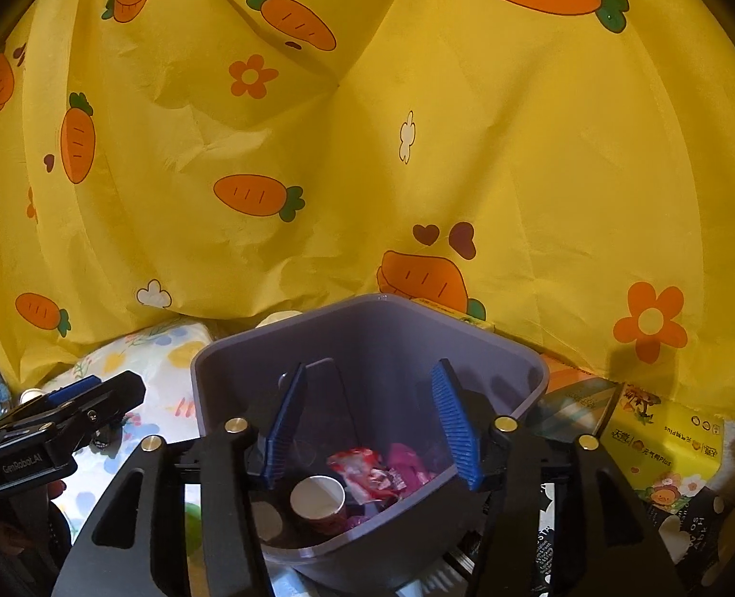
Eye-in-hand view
Q: What depth does the camera see the grey-purple bin near <370, 329> at?
A: The depth of the grey-purple bin near <370, 329> is 13.7 inches.
Q: Find the depth of the spot at pixel <189, 172>.
A: In camera coordinates, the spot at pixel <189, 172> has a depth of 16.6 inches.
Q: Tell me the distance from the camera to the spot at pixel <434, 238>.
A: In this image, the depth of the spot at pixel <434, 238> is roughly 14.7 inches.
Q: Please report the distance between the lens and the spot at pixel <480, 430>.
A: The spot at pixel <480, 430> is at a depth of 3.1 inches.
Q: I'd like the distance from the camera to the spot at pixel <373, 162>.
A: The spot at pixel <373, 162> is at a depth of 16.7 inches.
